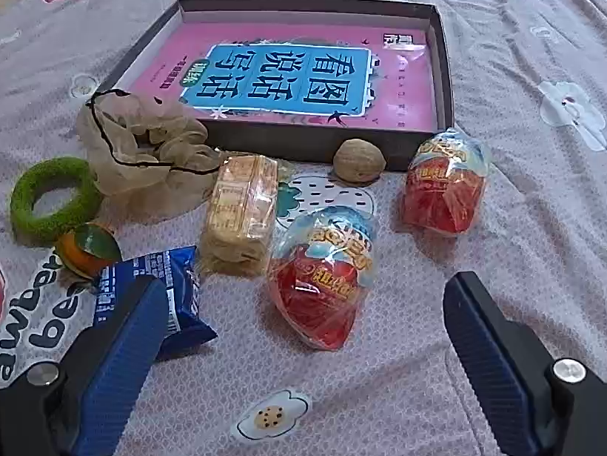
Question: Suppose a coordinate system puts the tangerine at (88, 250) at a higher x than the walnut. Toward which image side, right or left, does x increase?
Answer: Left.

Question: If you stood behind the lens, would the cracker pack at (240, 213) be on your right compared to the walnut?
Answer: No.

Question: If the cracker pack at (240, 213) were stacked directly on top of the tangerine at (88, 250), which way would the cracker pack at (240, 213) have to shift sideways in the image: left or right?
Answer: Left.

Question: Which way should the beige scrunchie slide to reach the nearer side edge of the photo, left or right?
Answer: Left.

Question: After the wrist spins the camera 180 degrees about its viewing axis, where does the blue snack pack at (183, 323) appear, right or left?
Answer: Right.

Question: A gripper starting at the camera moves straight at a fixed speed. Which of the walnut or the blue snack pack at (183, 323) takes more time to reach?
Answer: The walnut.

